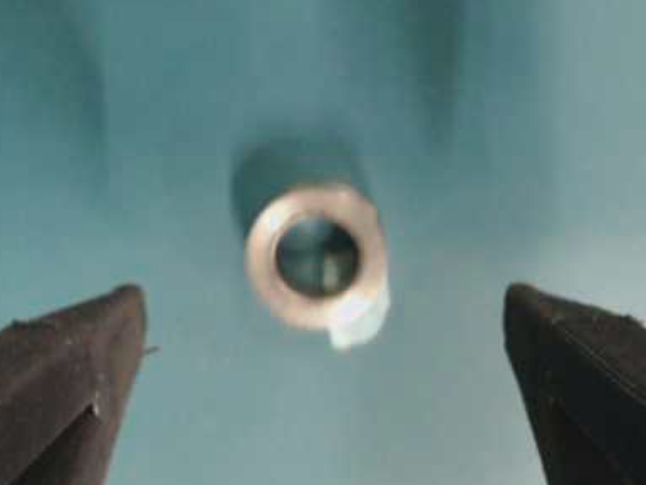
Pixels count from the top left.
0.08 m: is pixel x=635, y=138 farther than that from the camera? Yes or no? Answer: Yes
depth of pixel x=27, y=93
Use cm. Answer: 18.3 cm
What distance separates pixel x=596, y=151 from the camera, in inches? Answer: 7.2 in
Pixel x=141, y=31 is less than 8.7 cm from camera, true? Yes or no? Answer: No
